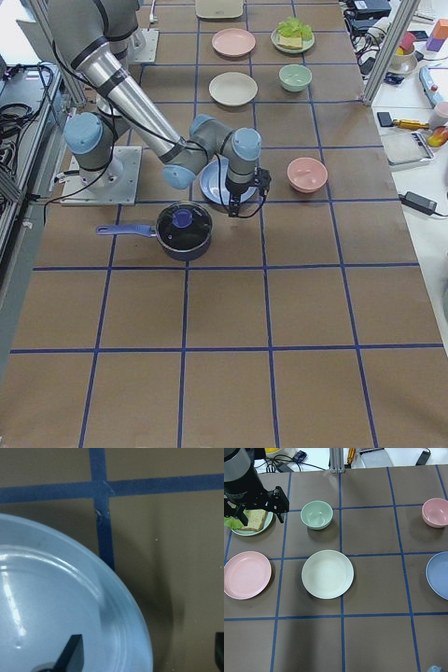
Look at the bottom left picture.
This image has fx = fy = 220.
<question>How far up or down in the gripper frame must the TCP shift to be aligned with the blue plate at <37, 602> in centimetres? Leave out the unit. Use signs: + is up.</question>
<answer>+2.9</answer>
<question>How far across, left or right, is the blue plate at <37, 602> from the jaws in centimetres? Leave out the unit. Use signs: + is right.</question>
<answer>-8.0</answer>
